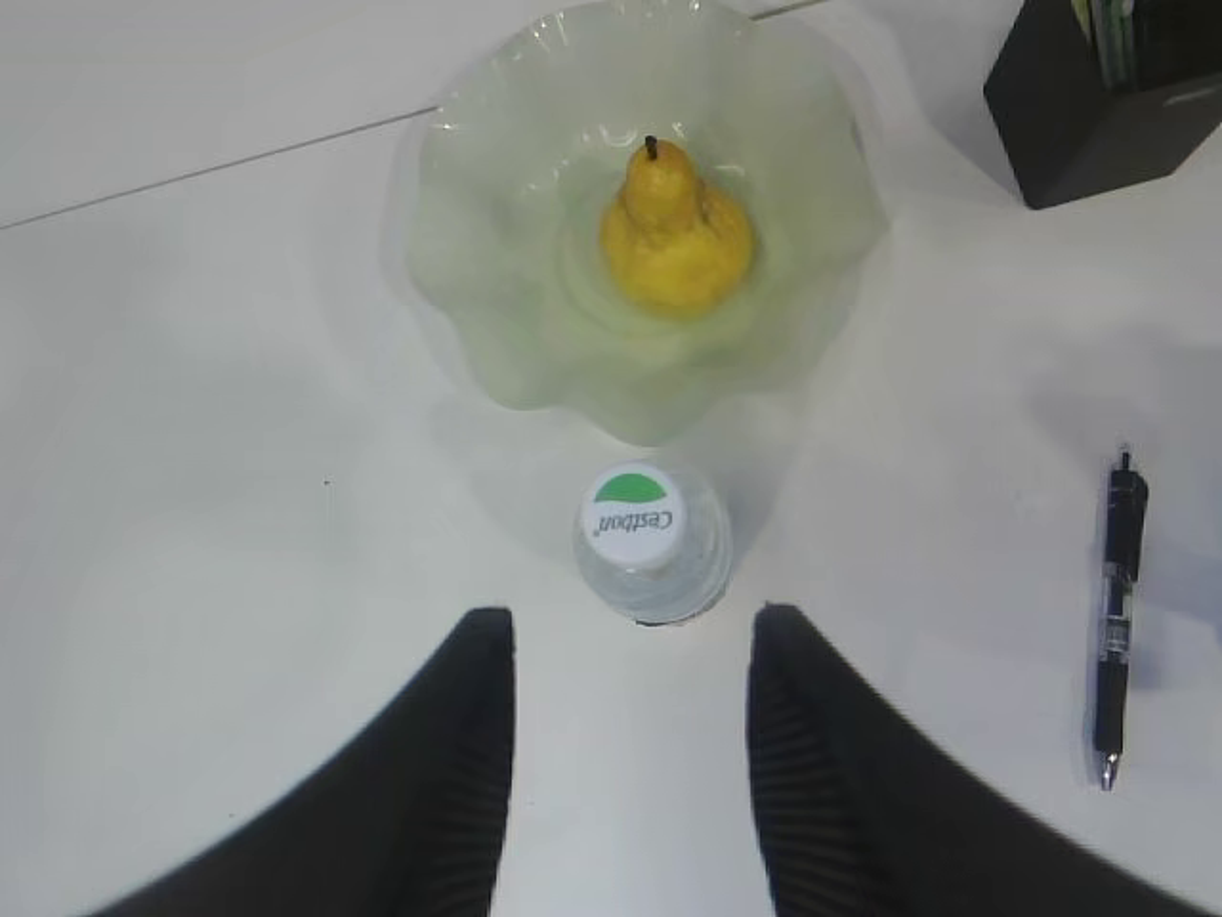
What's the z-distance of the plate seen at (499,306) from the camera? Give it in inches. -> Around 18.0 inches.
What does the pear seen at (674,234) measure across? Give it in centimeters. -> Around 7.3 centimeters, I'd say.
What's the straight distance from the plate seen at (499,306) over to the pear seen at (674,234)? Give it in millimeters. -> Looks like 97 millimeters.
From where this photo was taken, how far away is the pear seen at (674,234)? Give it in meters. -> Looks like 0.414 meters.
